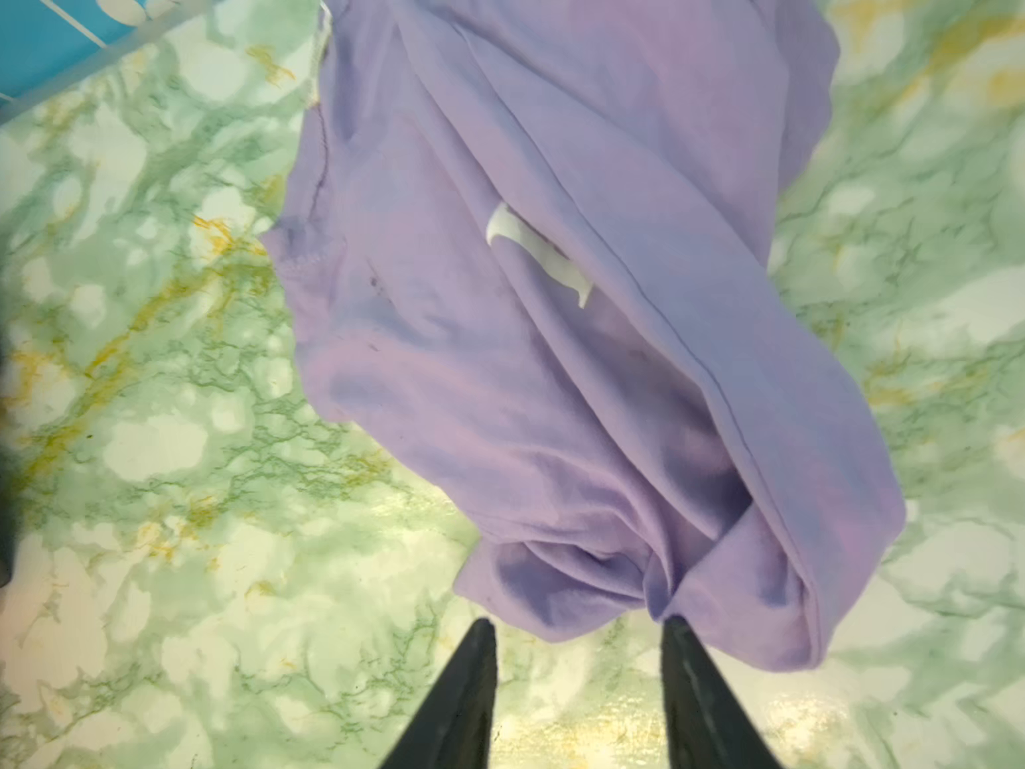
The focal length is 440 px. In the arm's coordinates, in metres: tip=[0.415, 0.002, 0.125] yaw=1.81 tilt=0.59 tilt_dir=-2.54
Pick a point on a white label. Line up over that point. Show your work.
White label: pixel (539, 254)
Going straight down, the gripper lands at: (622, 533)
Gap right in the picture: about -0.027 m
Gap up in the picture: about 0.101 m
Picture right, in the arm's axes = (cos(yaw), sin(yaw)) = (cos(1.81), sin(1.81)) = (-0.237, 0.972)
Picture up, in the arm's axes = (-sin(yaw), cos(yaw)) = (-0.972, -0.237)
Move = gap right * picture right + gap up * picture up = -0.027 * (-0.237, 0.972) + 0.101 * (-0.972, -0.237) = (-0.092, -0.050) m
New position = tip + move = (0.415, 0.002) + (-0.092, -0.050) = (0.323, -0.048) m
Length of the move = sqrt((-0.092)^2 + (-0.050)^2) = 0.105 m
Lined up already (within 0.02 m)? 0.105 >= 0.02, so no
